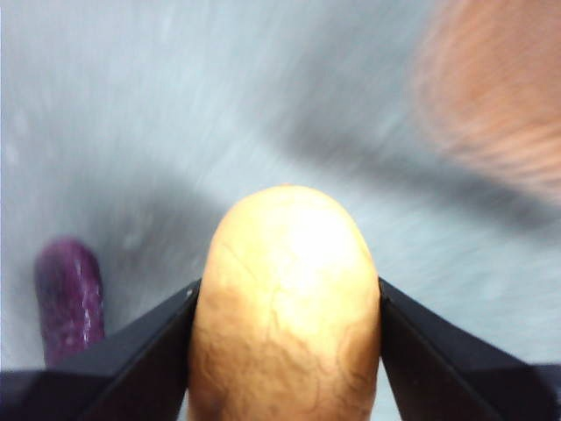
1. Which one is less deep in the scene, pixel (x=292, y=229) or pixel (x=54, y=345)?
pixel (x=292, y=229)
2. Given pixel (x=487, y=198) and pixel (x=332, y=378), return the one farther from the camera.
pixel (x=487, y=198)
3. What's the distance to pixel (x=105, y=132) from the camera position in millimetres? Leave out the unit.
367
